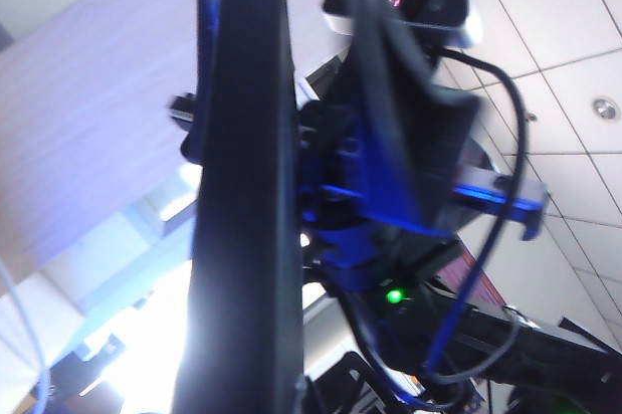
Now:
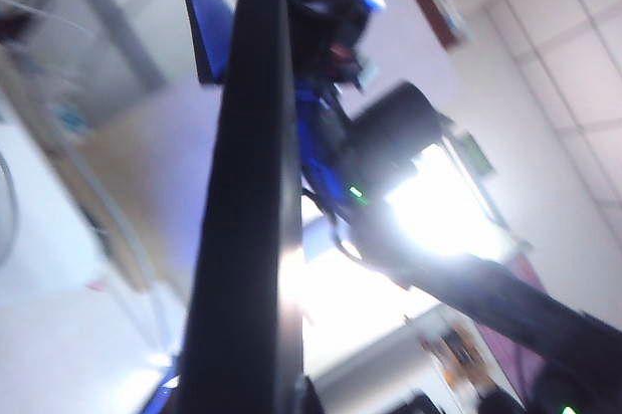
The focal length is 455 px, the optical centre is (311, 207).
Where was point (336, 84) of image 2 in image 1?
moved
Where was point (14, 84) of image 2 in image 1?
out of view
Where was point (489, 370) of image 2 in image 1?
hidden
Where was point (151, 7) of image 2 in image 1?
out of view
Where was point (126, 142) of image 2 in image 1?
out of view
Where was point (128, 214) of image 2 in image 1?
out of view
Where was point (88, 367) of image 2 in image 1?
out of view
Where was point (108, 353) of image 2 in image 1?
out of view
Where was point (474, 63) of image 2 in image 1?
hidden
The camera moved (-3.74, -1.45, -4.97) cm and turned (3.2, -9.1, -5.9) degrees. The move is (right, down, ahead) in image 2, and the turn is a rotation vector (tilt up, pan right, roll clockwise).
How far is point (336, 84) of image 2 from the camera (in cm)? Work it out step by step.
Same point in image 1: it moved, so can't triangulate
Depth by eye ≈ 28.4 cm
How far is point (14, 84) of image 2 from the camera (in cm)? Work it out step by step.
Same point in image 1: out of view, so can't triangulate
Depth by eye ≈ 54.8 cm
